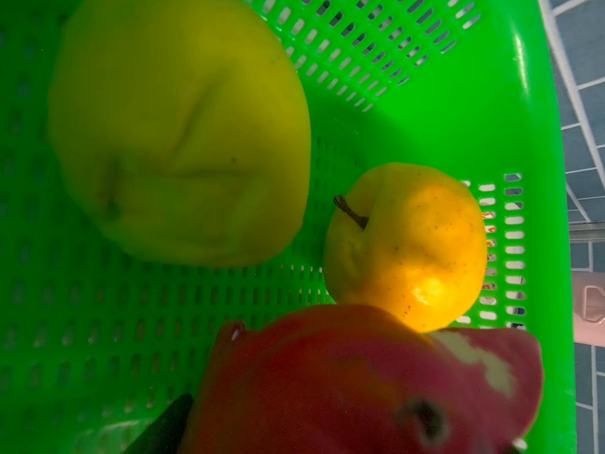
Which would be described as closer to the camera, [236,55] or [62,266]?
[236,55]

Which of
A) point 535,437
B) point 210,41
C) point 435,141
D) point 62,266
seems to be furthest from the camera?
point 435,141

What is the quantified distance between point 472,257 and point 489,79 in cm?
8.5

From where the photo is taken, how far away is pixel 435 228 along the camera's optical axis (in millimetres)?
111

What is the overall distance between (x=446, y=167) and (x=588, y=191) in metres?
0.431

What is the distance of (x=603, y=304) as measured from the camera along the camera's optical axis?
32.7 centimetres

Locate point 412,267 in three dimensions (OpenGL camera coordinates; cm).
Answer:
(4.3, -1.5, -11.0)

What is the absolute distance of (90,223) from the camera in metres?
0.101

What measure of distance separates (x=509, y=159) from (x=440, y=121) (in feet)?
0.133

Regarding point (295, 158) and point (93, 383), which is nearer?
point (295, 158)

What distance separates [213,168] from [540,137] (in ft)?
0.521

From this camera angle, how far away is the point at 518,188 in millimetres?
146

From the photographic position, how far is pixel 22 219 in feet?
0.298

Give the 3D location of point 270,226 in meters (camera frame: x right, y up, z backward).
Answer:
(-0.009, 0.000, -0.080)

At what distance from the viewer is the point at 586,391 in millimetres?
526

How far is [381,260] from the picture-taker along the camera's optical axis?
0.375 ft

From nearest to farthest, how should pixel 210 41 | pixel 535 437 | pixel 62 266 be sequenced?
pixel 210 41 < pixel 62 266 < pixel 535 437

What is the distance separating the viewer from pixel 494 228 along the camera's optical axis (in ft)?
0.494

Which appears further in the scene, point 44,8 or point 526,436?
point 526,436

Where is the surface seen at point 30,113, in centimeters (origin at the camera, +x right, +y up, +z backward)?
(-8.3, 3.3, -9.4)

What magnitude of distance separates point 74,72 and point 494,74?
162 millimetres

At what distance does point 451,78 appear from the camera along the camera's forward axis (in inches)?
5.75

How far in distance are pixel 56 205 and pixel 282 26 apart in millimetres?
105
